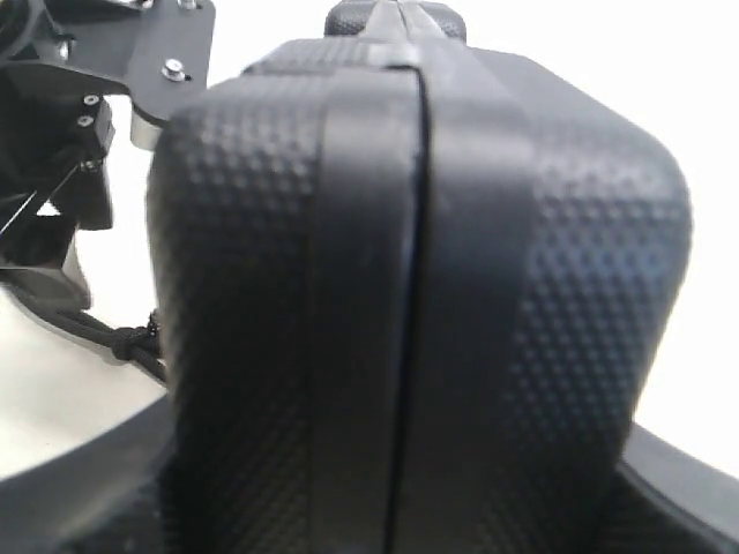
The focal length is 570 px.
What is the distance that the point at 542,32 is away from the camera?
486mm

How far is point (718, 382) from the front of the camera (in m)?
0.49

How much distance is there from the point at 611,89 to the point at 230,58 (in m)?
0.35

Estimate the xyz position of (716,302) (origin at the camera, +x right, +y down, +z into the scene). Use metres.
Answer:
(0.355, 0.049, 0.587)

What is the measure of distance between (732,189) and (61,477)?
59.0cm

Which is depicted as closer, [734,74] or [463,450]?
[463,450]

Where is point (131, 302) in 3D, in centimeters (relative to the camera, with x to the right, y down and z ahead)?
(-15.4, 3.1, 37.2)

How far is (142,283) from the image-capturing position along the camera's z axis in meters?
0.39

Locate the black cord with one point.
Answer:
[136, 343]

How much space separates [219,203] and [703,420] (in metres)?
0.49

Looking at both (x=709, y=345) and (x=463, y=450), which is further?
(x=709, y=345)

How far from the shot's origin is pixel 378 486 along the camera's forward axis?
0.06 meters

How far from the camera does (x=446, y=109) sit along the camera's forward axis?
59 millimetres

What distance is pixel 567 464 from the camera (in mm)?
63

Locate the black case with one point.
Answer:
[415,289]

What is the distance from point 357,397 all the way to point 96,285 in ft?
1.19

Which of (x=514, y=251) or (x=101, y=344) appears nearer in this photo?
(x=514, y=251)

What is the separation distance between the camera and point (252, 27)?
1.759 ft

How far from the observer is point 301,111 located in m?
0.06
